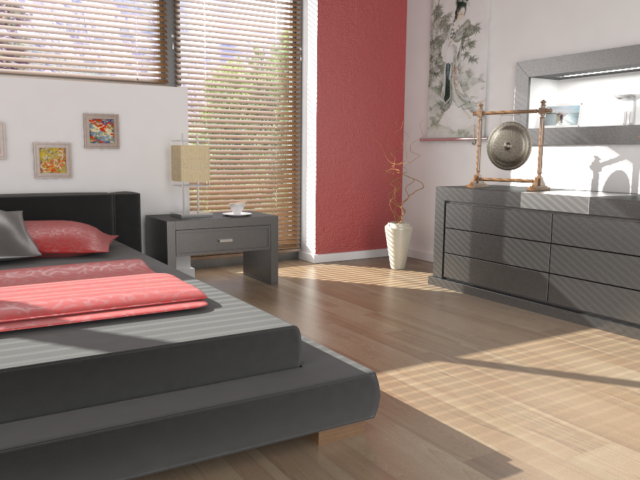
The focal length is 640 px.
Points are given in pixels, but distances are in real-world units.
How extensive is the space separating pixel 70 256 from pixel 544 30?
9.73ft

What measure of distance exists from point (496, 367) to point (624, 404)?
18.5 inches

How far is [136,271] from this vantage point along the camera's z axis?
249 centimetres

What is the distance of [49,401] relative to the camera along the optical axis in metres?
1.49

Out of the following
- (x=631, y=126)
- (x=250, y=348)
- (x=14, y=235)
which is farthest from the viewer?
(x=631, y=126)

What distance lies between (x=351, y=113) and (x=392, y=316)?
2019 millimetres

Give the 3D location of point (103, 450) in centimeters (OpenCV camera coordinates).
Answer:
(-48, 47, 142)

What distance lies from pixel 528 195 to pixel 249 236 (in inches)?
62.1

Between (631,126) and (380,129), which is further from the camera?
(380,129)

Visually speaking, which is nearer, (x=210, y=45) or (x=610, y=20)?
(x=610, y=20)

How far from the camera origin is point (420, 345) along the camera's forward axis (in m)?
2.70

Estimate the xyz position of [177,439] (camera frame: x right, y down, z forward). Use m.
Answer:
(-0.34, 0.47, 1.51)

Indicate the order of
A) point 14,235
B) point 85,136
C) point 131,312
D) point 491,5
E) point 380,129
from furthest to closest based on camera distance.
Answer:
point 380,129
point 491,5
point 85,136
point 14,235
point 131,312

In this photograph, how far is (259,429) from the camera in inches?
64.0

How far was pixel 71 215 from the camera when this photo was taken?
3.47 meters

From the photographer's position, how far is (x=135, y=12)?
13.0 ft

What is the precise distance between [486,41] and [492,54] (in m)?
0.10

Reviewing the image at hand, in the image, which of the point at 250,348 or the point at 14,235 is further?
the point at 14,235

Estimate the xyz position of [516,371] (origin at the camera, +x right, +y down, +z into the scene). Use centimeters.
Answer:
(73, 49, 240)

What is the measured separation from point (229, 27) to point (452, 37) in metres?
1.55

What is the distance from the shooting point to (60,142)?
357 cm

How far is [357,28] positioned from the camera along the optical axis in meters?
4.65

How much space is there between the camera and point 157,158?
3879 mm
